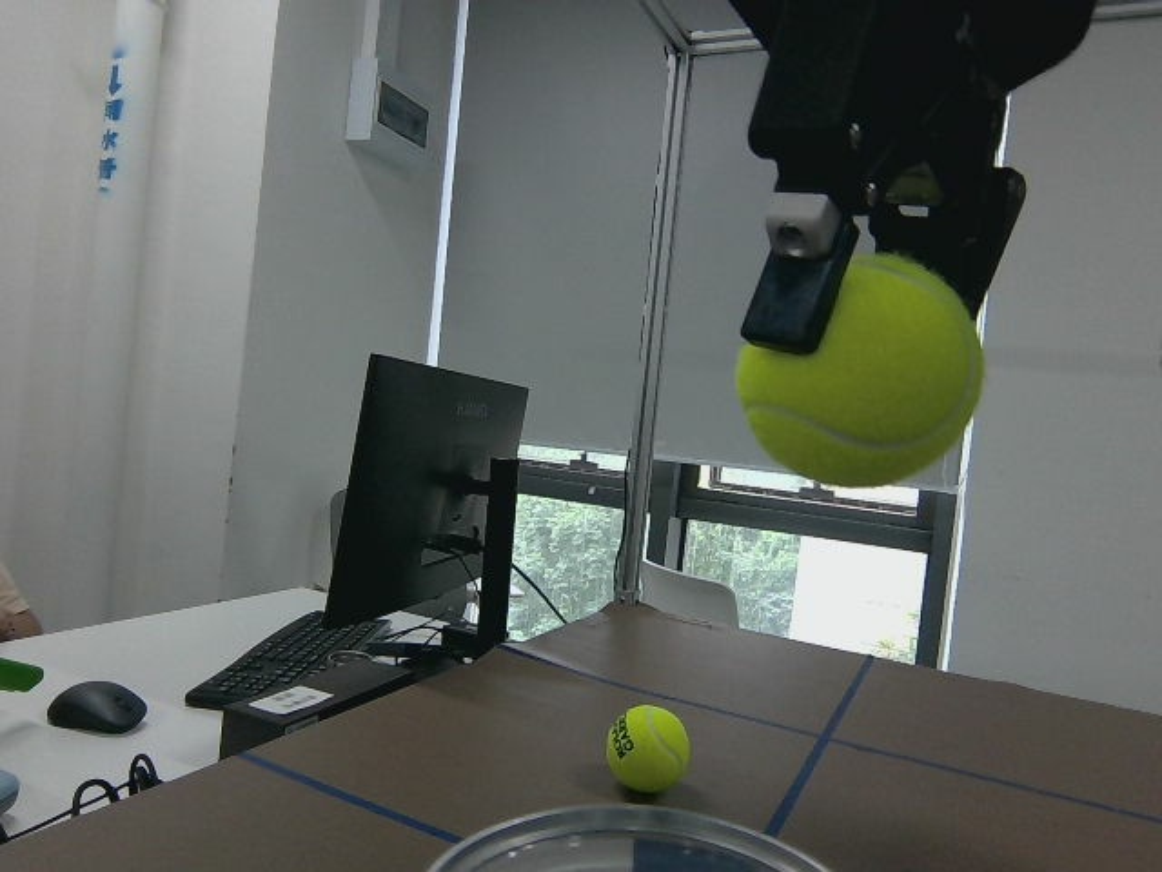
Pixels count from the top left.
Tell me how wide the ball located at [857, 413] is. Measure in cm. Leave out the unit.
7.2

How far is the keyboard located at [296, 653] to the dark monitor located at [438, 436] (cm)? Leave out the unit.
39.8

